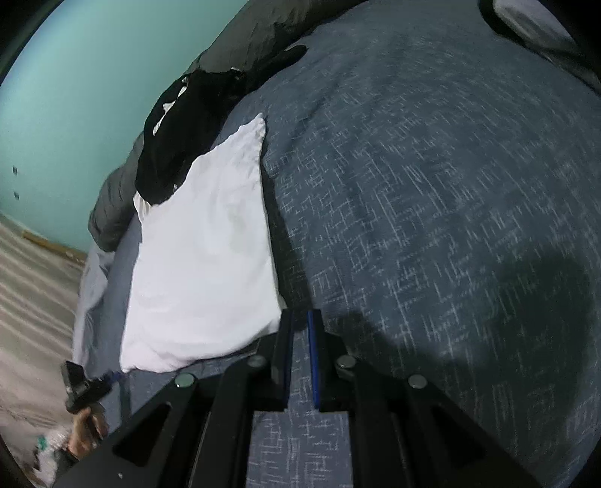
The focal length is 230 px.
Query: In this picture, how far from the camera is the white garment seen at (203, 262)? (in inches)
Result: 9.7 inches.
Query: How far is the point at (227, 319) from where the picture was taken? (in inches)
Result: 7.5 inches.
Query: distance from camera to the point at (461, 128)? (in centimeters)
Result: 11.8 centimeters.
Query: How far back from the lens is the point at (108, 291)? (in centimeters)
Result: 85.8 centimeters.
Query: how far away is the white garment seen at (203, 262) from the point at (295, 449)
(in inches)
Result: 8.3 inches.
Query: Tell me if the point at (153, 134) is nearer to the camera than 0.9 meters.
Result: Yes.
